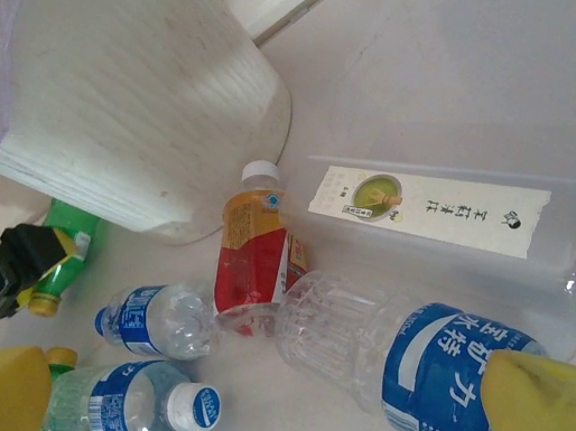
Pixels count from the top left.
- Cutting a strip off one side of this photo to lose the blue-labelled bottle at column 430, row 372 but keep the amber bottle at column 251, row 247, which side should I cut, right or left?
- right
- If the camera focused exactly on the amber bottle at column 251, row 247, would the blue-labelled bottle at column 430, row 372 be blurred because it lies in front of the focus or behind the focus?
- in front of the focus
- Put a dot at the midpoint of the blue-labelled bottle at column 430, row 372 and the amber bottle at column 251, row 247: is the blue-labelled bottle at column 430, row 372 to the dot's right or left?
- right
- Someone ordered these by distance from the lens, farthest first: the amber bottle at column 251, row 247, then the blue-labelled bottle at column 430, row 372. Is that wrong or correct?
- correct
